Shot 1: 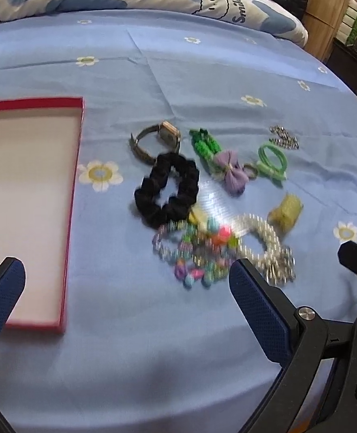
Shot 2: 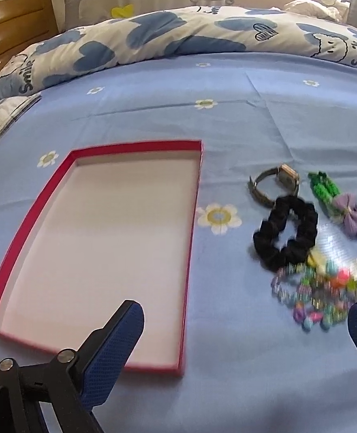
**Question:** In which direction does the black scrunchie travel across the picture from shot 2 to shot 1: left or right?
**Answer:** Left

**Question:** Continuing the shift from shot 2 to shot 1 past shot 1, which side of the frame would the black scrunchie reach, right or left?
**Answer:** Left

